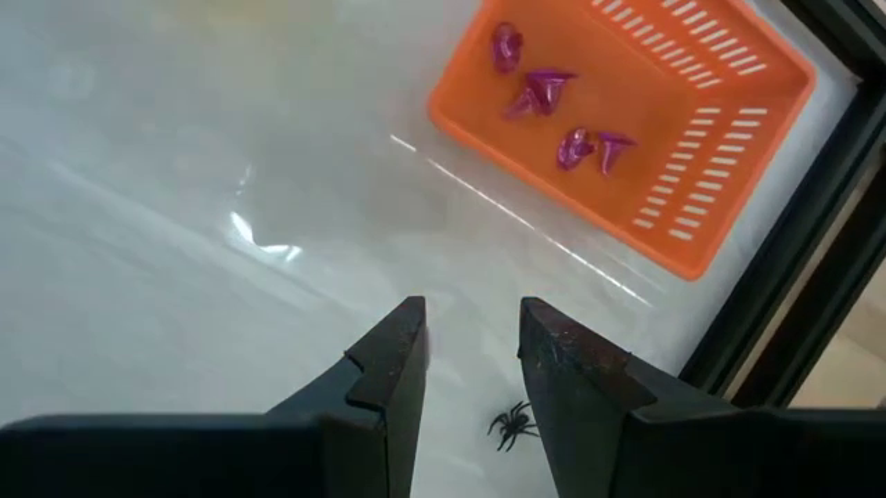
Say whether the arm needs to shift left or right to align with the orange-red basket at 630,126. Right.
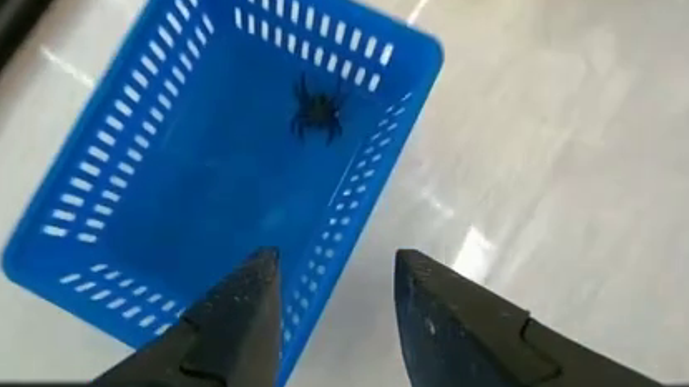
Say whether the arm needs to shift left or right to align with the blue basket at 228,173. Left.
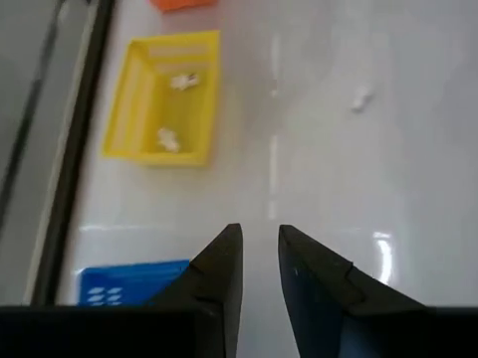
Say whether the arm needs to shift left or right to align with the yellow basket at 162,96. Left.
